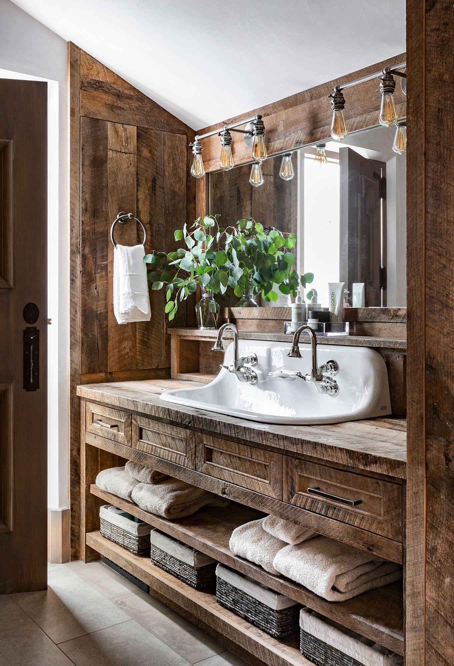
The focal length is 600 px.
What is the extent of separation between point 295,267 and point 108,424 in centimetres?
91

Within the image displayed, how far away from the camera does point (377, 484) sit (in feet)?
4.05

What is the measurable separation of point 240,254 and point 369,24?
0.94m

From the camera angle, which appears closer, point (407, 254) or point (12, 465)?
point (407, 254)

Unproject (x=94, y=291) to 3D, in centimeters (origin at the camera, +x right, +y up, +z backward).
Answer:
(-55, 18, -252)

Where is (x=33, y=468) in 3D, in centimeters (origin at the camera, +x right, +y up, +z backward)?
(-74, -52, -229)

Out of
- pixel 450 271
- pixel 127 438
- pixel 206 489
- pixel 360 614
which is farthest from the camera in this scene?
pixel 127 438

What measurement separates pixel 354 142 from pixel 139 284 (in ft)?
3.38

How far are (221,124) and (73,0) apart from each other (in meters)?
0.73

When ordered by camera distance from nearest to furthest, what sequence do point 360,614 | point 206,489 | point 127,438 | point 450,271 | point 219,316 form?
point 450,271 < point 360,614 < point 206,489 < point 127,438 < point 219,316

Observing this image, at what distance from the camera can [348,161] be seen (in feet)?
6.55

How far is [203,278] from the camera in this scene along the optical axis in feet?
7.97

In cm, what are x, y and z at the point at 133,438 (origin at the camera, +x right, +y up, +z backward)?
(-32, -36, -208)

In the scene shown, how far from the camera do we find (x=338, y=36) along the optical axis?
181 cm

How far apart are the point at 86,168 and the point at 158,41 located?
0.57m

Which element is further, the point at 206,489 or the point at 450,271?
the point at 206,489

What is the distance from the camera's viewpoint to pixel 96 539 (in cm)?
243

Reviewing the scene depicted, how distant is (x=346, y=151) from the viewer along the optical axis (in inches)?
79.0

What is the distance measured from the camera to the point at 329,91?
204cm

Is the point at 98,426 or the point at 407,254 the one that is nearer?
the point at 407,254

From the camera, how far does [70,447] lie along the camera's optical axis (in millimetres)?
2512

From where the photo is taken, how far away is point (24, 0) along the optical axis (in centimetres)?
227

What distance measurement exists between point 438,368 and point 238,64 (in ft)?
5.01
